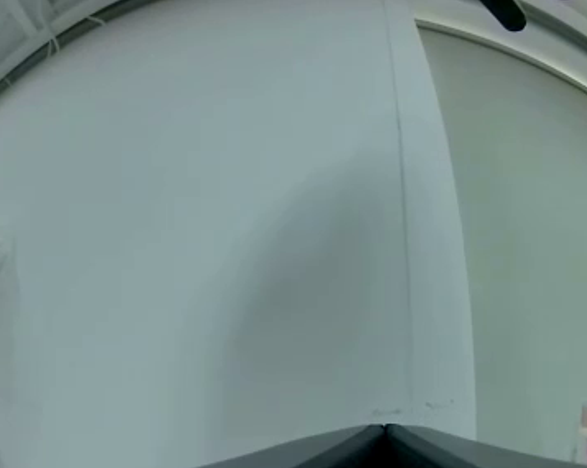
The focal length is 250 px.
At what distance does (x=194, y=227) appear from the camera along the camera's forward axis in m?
0.434

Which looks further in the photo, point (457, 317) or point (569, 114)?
point (569, 114)

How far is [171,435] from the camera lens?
0.296 meters

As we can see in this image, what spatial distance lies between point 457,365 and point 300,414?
0.233 meters

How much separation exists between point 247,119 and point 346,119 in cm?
19.6

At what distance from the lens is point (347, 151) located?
452 millimetres

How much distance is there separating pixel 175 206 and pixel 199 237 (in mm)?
91

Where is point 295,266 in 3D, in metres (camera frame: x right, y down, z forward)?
(0.001, 0.047, 0.368)

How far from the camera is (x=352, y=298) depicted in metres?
0.330

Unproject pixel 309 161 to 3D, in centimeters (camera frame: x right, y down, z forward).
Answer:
(2.5, -12.6, 45.4)

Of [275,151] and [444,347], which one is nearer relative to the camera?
[444,347]

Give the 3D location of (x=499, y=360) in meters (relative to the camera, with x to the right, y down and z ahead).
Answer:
(0.432, 0.258, 0.358)

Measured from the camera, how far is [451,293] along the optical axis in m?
0.305

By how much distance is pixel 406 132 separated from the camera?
46.1 centimetres

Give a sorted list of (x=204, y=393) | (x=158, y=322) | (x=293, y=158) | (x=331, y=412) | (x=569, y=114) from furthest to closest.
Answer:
(x=569, y=114)
(x=293, y=158)
(x=158, y=322)
(x=204, y=393)
(x=331, y=412)

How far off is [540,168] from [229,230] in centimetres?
93.3

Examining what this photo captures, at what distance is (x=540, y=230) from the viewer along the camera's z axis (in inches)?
18.95

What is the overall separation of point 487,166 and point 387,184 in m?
0.463

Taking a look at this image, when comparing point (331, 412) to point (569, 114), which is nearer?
point (331, 412)

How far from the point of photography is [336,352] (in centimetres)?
30.2

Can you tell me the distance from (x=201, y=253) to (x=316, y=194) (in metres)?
0.202

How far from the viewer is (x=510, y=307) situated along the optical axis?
40.6 centimetres

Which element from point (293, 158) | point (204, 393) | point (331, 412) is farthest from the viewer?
point (293, 158)
